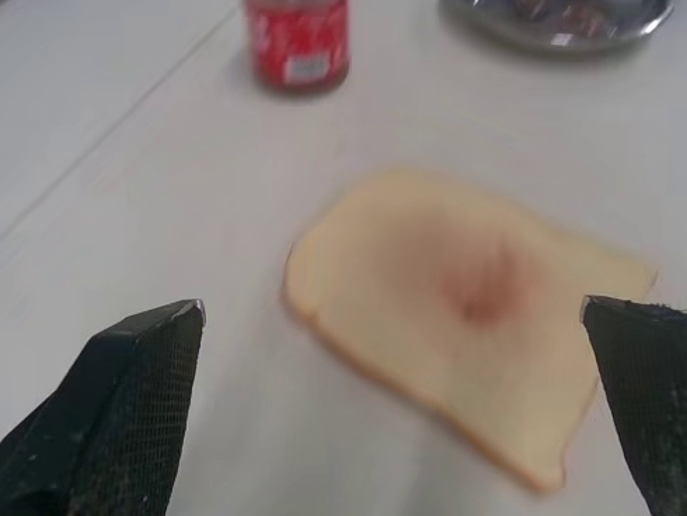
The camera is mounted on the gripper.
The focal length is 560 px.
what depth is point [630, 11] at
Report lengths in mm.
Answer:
342 mm or so.
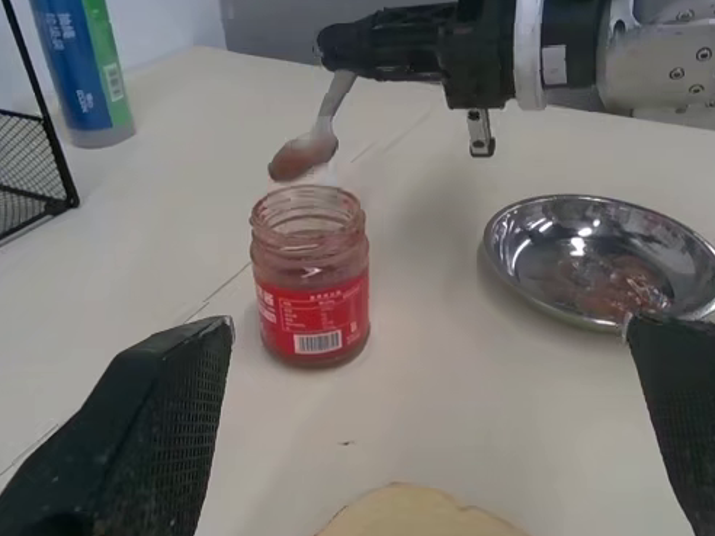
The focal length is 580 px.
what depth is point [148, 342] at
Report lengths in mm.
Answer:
82 mm or so.
